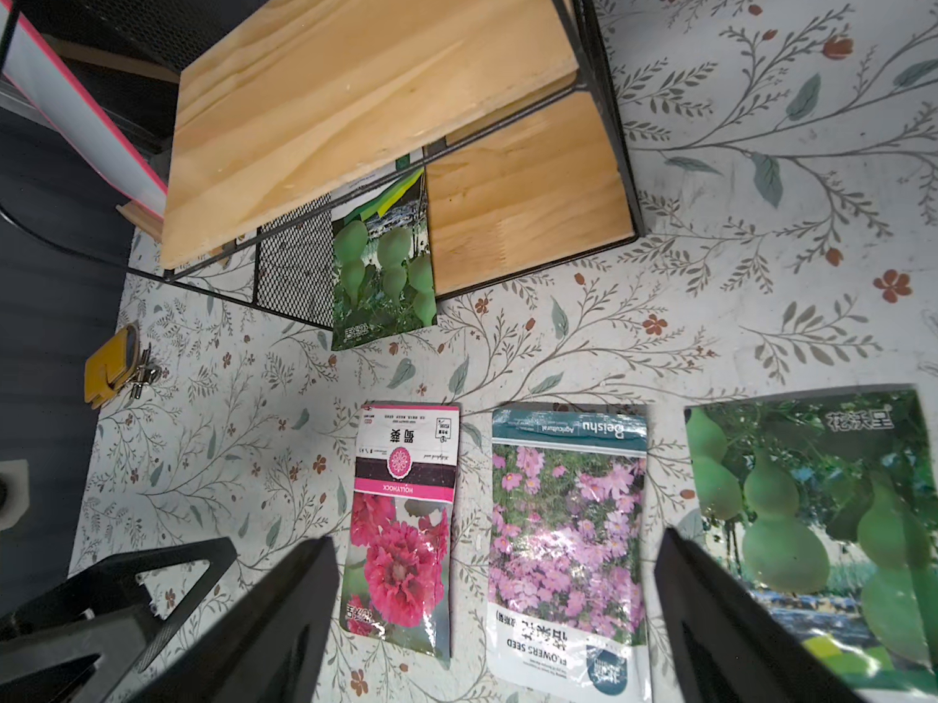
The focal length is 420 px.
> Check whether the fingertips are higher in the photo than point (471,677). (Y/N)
Y
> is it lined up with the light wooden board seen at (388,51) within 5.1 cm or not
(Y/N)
N
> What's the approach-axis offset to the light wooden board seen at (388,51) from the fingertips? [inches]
7.2
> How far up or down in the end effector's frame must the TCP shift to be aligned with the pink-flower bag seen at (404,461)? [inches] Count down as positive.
6.7
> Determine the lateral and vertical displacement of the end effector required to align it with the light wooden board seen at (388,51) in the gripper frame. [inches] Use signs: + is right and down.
-2.3, -4.3
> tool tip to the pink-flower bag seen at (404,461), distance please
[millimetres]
280
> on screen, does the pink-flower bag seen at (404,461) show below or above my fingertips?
above
